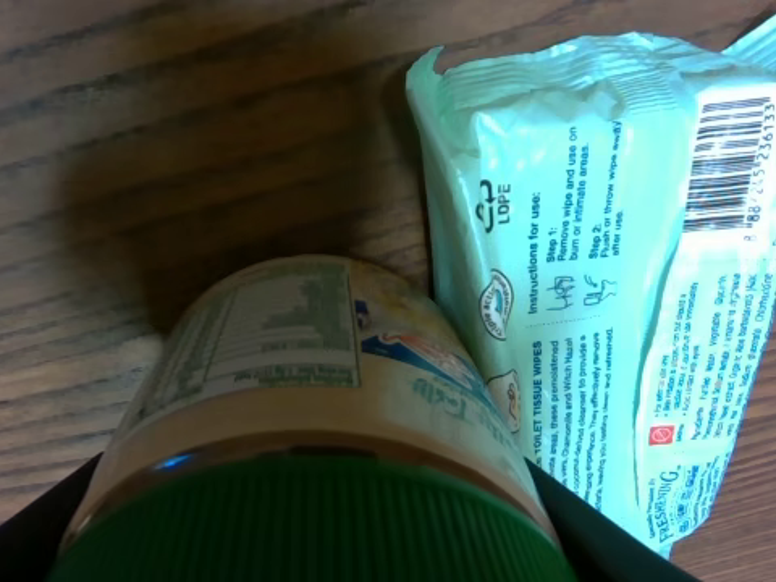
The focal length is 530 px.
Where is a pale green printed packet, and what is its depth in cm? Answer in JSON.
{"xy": [623, 146], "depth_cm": 8.9}
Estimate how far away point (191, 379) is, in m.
0.075
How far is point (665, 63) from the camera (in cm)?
9.5
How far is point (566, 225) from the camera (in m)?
0.094
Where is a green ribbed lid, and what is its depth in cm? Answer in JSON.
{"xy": [267, 518], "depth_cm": 5.3}
